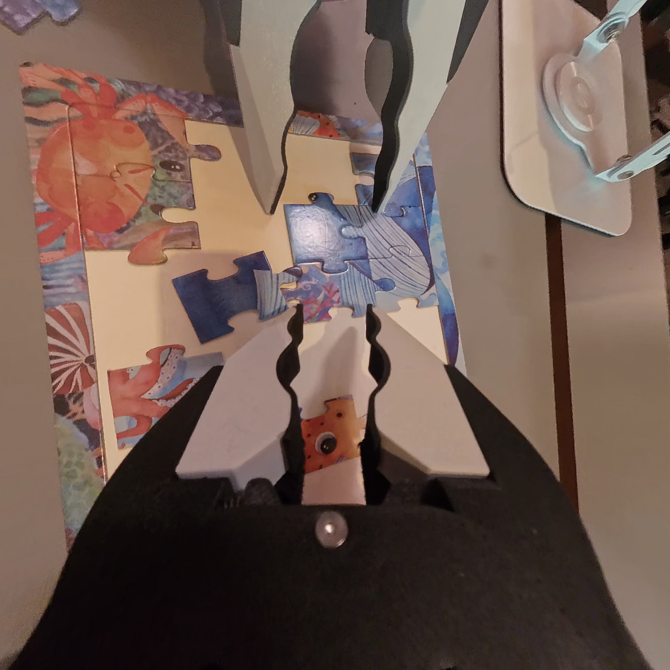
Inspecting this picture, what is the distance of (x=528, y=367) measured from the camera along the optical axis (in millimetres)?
213

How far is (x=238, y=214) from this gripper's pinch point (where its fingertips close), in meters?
0.07

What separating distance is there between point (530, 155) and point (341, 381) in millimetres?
245

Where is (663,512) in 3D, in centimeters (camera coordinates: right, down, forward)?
(29.7, 16.0, 25.4)

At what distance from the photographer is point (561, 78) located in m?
0.24

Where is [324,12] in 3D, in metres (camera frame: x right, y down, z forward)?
(-0.007, -0.206, 0.180)

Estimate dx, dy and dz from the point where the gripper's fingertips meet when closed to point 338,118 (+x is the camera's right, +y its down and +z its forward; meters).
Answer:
(0.002, -0.121, 0.023)

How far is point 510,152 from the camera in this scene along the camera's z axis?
0.22 metres

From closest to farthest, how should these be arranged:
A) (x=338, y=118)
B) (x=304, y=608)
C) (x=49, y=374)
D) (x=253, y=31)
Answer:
(x=304, y=608)
(x=253, y=31)
(x=49, y=374)
(x=338, y=118)

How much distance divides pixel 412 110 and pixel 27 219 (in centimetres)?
17.5

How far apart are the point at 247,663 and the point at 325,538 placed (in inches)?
0.70

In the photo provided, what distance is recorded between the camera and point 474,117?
0.22m

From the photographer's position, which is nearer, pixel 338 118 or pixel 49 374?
pixel 49 374

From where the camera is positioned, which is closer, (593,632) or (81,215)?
(593,632)

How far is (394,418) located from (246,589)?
0.05m

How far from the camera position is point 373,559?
0.150 ft

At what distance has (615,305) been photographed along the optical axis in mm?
259

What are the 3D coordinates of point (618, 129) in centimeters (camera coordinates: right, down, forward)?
(27.9, -20.2, 27.6)

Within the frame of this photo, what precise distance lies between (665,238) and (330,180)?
6.335 ft

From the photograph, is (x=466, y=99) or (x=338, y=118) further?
(x=466, y=99)

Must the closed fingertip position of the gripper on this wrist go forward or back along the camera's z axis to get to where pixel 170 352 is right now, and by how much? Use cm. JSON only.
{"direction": "back", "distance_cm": 2.0}

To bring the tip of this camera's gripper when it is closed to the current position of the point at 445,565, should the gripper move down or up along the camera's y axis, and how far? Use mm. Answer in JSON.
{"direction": "down", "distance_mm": 52}

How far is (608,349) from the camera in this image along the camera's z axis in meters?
0.25

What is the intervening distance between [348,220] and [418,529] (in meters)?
0.16

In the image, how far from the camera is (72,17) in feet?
0.43

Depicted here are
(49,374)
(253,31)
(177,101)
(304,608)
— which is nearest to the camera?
(304,608)

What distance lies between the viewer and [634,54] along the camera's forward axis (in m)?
0.31
